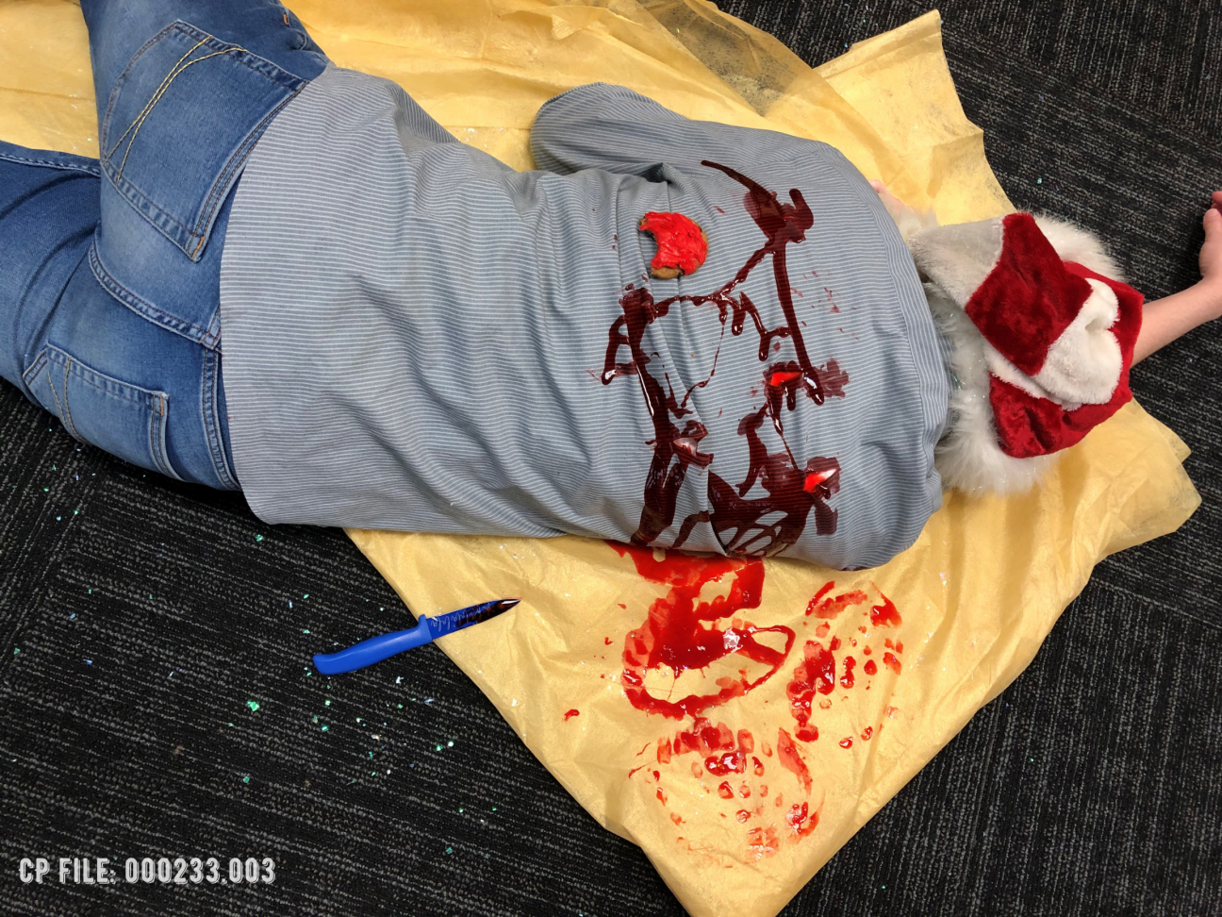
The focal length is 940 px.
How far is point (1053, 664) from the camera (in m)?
1.138
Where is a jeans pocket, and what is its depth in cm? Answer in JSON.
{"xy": [189, 128], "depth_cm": 77.3}
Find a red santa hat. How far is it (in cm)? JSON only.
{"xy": [1025, 340], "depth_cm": 77.5}
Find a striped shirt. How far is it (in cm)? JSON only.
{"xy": [573, 335], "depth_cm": 77.4}
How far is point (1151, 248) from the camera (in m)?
1.243
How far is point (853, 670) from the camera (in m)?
1.035
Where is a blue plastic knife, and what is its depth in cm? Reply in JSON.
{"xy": [407, 639], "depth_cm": 97.4}
